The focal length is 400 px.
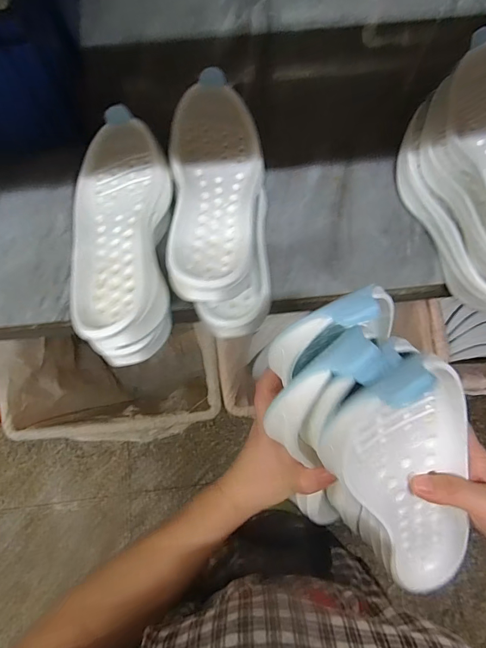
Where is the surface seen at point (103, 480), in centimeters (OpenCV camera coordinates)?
(-46.8, 52.2, 132.0)

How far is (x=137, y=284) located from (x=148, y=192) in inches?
4.52

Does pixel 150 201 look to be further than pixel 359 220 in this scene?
No

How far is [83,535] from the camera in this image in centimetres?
127.7

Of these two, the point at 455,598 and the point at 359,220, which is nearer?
the point at 359,220

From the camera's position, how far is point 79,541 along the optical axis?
50.12 inches

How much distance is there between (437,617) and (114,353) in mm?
1367

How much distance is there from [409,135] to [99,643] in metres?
0.597

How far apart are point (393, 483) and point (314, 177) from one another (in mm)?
372

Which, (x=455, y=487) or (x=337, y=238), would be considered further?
(x=337, y=238)

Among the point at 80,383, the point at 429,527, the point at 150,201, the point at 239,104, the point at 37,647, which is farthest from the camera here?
the point at 80,383

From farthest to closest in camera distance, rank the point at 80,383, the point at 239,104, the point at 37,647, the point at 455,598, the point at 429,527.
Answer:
the point at 455,598 > the point at 80,383 > the point at 239,104 > the point at 429,527 > the point at 37,647

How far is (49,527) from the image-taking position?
4.218 feet

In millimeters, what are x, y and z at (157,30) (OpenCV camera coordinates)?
(-126, -434, 584)

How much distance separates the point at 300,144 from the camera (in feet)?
1.759

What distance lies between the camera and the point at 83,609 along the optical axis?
29.7 cm

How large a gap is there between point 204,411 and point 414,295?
0.535m

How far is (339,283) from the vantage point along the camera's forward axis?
0.465 metres

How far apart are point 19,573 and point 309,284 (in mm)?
1400

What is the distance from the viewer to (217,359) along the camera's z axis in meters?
0.863

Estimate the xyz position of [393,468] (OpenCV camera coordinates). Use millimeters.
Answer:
(112, 108, 294)

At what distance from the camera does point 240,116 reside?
45.6cm

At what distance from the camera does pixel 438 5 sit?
0.588 metres
